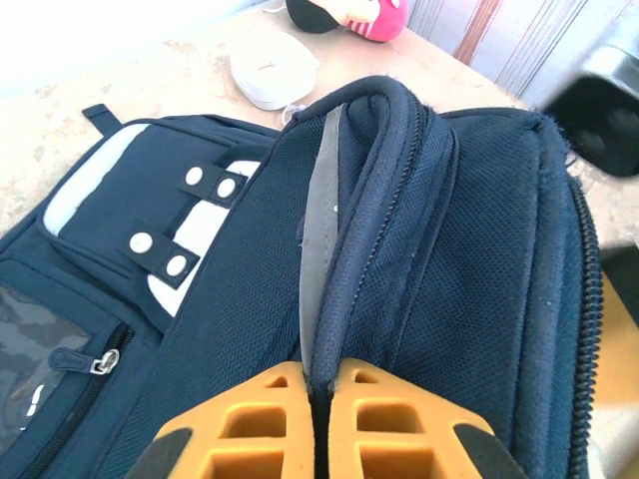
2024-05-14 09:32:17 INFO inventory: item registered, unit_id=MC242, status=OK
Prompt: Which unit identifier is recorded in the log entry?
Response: The unit identifier recorded in the log entry is MC242.

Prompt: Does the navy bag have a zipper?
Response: Yes, the navy bag has a zipper.

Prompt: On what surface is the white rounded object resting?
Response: The white rounded object is resting on a pale, stone-patterned surface.

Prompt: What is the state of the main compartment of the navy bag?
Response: Unzipped and open

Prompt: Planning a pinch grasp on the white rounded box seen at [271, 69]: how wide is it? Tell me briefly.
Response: Just about 4.1 in.

